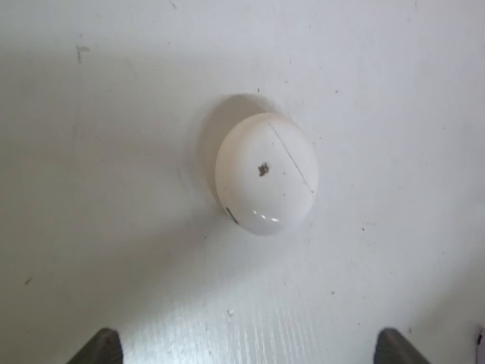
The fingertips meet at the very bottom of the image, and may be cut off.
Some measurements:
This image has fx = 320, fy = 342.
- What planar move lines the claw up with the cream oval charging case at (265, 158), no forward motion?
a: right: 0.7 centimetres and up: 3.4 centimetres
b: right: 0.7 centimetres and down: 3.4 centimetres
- a
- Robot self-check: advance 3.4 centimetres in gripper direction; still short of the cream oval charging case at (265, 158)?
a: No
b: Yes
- b
